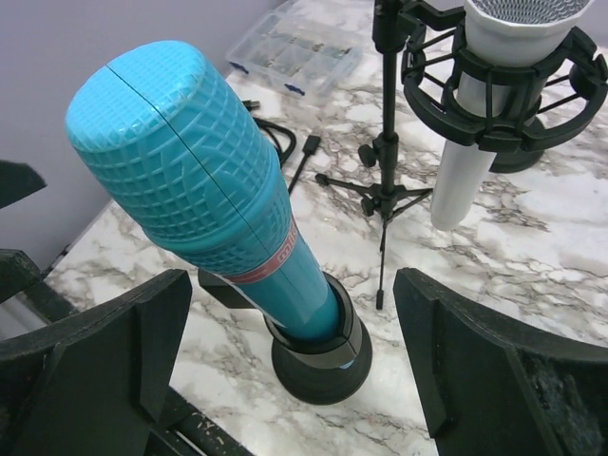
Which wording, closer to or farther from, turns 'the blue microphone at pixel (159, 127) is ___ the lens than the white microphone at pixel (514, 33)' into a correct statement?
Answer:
Closer to.
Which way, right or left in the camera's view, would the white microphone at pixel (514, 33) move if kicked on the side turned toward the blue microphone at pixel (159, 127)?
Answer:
Right.
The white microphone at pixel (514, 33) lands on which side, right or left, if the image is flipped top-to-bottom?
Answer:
Right.
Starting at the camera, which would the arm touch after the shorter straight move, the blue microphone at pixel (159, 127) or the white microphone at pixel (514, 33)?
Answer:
The blue microphone.
